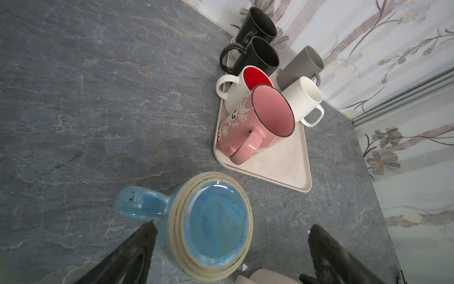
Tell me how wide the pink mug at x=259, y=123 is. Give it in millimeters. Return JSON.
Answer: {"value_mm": 75}
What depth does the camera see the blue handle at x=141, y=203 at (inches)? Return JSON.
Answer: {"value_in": 5.2}
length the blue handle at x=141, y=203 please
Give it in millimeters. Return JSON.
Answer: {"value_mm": 43}
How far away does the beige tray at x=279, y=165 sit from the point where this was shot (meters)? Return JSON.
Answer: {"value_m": 0.373}
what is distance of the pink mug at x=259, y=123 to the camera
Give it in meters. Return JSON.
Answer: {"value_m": 0.212}
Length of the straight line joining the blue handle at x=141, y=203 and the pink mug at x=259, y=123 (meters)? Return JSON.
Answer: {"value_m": 0.155}
